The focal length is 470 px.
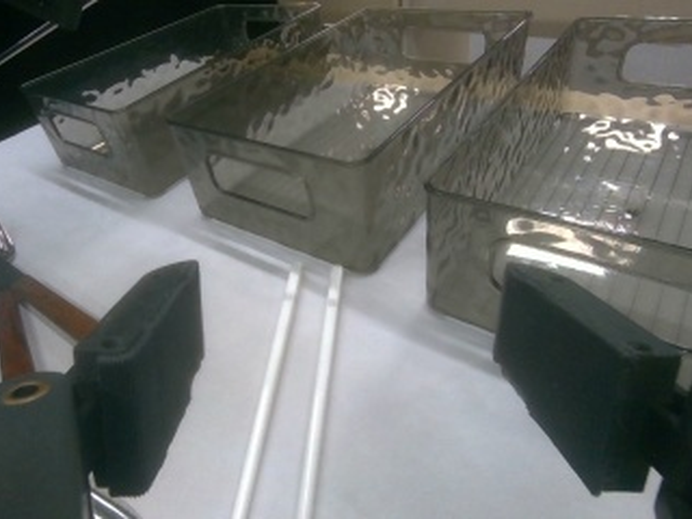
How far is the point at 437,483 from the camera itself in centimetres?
18.9

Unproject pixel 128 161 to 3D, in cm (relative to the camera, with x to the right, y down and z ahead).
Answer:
(-17.0, -7.7, 35.4)

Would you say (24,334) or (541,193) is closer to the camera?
(24,334)

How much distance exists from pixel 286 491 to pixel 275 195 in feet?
0.651

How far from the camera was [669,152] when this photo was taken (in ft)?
1.156

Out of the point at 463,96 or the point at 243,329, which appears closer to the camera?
the point at 243,329

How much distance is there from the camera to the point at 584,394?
7.5 cm

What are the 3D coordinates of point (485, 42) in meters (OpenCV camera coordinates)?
(0.119, -0.187, 0.415)

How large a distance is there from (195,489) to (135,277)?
15.7 centimetres

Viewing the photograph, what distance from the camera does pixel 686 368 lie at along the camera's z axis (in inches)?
7.52

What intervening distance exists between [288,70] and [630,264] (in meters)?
0.301

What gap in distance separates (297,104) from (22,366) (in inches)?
11.33

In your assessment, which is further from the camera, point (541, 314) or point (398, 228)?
point (398, 228)

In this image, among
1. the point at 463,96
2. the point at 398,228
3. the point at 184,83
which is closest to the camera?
the point at 398,228

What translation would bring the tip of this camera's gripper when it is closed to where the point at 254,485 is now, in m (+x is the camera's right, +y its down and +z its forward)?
(-0.038, 0.087, 0.080)

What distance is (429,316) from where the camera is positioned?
25.5cm

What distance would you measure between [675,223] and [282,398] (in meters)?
0.252

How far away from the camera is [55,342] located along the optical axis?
0.261m

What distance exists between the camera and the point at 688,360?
0.620 feet

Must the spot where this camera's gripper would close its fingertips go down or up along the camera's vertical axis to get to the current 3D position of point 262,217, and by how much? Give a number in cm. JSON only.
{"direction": "up", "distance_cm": 3.4}

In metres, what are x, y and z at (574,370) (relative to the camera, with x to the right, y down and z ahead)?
(0.036, 0.018, 0.077)

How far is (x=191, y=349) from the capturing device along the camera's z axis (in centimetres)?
8.8

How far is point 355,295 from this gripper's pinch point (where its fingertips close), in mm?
160

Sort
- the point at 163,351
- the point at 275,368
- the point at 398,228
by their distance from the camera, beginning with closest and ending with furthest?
the point at 163,351
the point at 275,368
the point at 398,228

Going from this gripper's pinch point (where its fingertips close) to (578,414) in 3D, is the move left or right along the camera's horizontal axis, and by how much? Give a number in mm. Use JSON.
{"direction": "right", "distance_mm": 37}

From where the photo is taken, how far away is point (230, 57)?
392 millimetres

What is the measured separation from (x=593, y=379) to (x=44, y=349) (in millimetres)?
283
